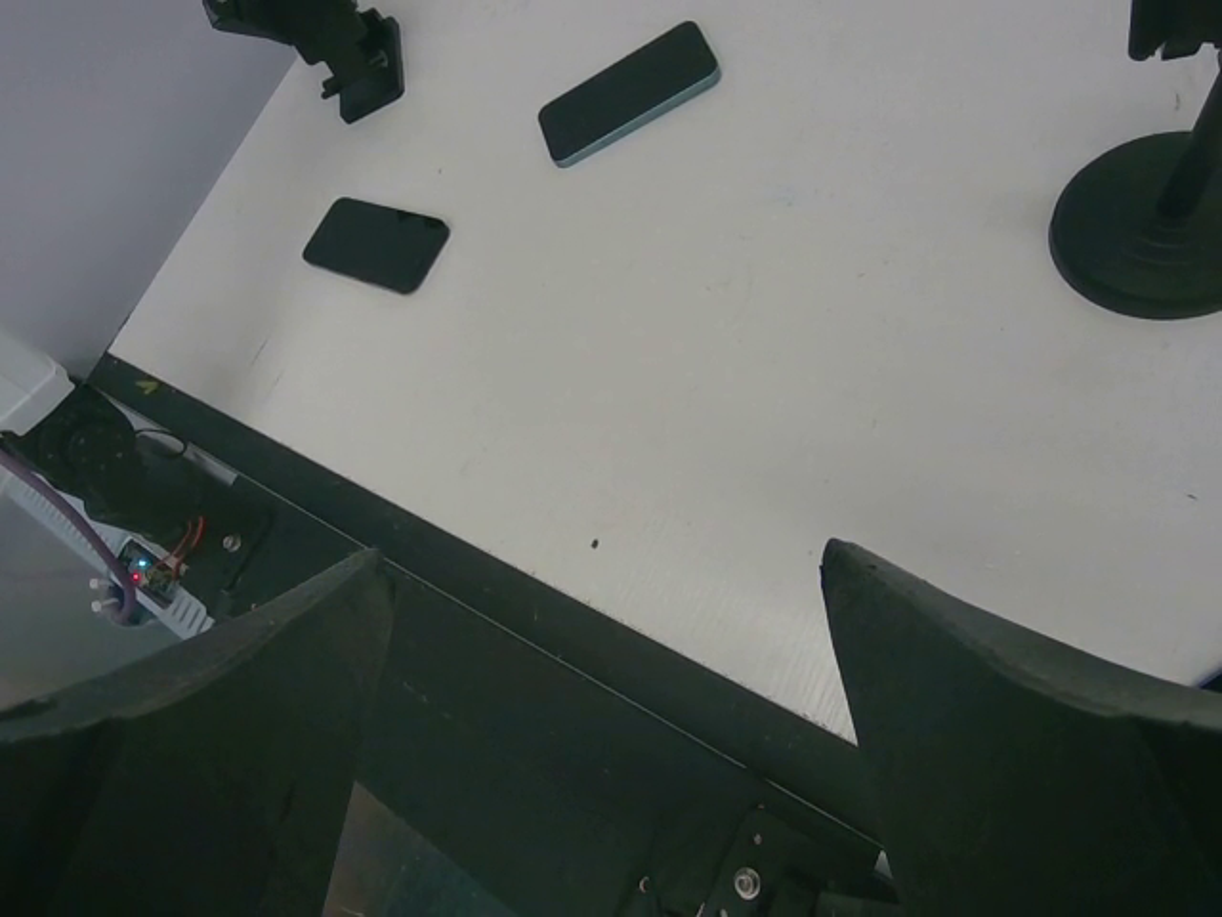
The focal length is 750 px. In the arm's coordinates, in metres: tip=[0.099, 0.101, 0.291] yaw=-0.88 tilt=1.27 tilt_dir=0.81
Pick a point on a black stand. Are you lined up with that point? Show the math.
Black stand: at (1135, 239)
Where the gripper would land if lowered vertically: (803, 679)
Offset right in the picture ≈ 0.199 m
Offset up in the picture ≈ 0.218 m
Picture right, in the arm's axes = (cos(yaw), sin(yaw)) = (cos(-0.88), sin(-0.88)) = (0.637, -0.771)
Picture up, in the arm's axes = (-sin(yaw), cos(yaw)) = (0.771, 0.637)
Move = offset right × picture right + offset up × picture up = 0.199 × (0.637, -0.771) + 0.218 × (0.771, 0.637) = (0.295, -0.015) m
Target = tip + move = (0.099, 0.101) + (0.295, -0.015) = (0.394, 0.086) m
Distance to move = √(0.295² + (-0.015)²) = 0.295 m
Lined up (within 0.02 m)? 0.295 ≥ 0.02, so no
